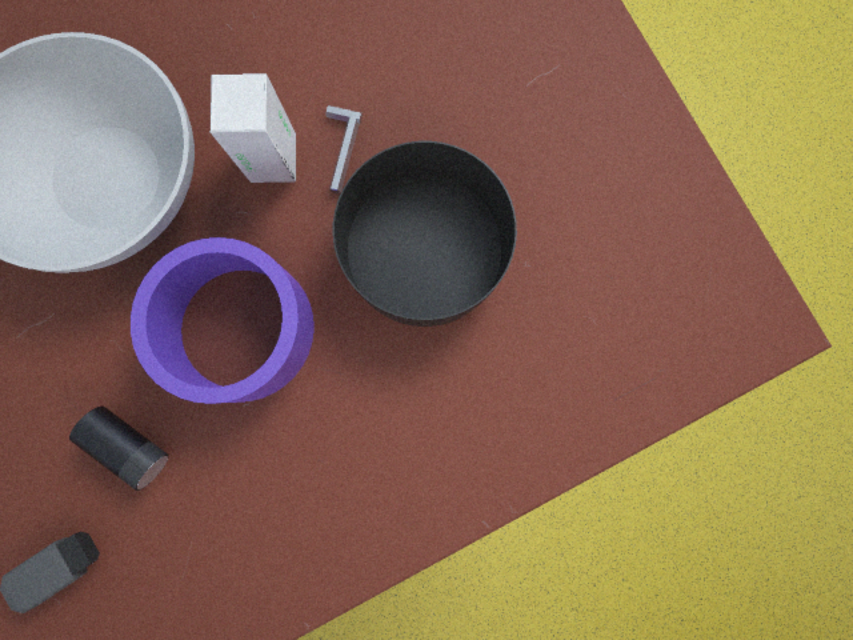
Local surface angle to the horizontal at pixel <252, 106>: 0°
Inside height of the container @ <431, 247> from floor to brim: 46 mm
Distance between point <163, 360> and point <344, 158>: 167 mm
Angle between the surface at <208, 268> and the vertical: 0°
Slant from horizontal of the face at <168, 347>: 90°
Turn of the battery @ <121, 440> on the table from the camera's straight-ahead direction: 57°
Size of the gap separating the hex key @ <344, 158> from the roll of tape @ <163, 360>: 59 mm
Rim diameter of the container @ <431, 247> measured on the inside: 103 mm
